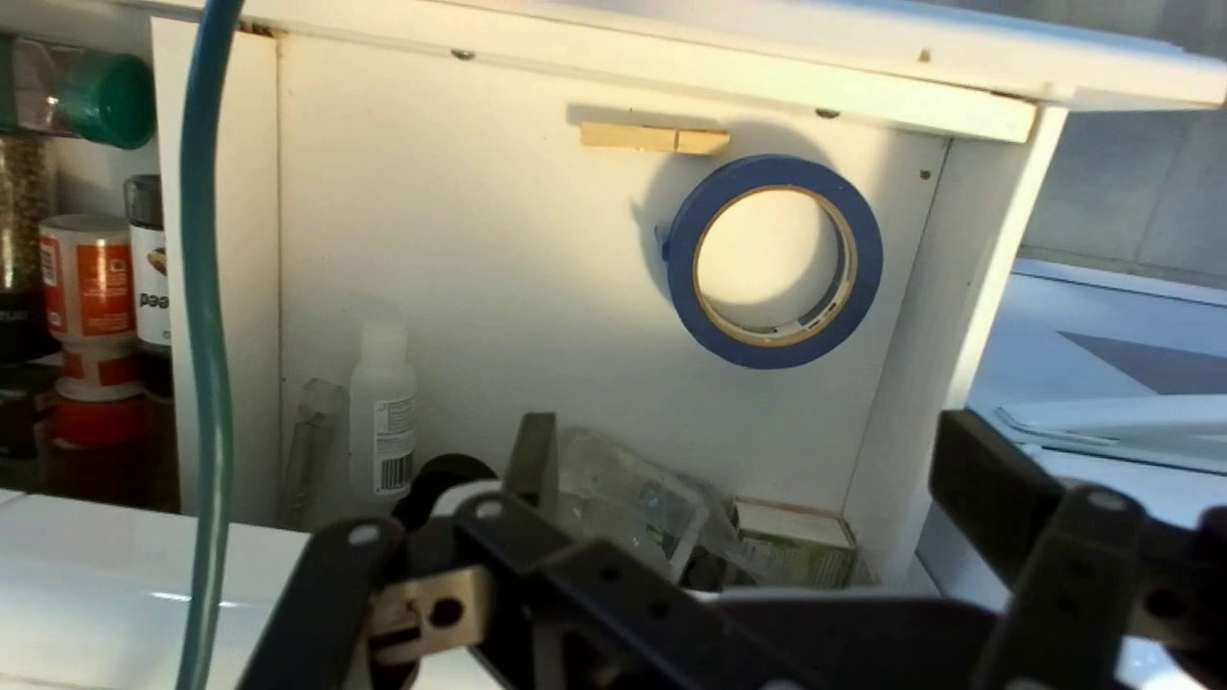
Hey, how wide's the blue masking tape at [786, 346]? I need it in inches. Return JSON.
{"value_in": 4.1}

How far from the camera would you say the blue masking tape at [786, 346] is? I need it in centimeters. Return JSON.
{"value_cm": 36.2}

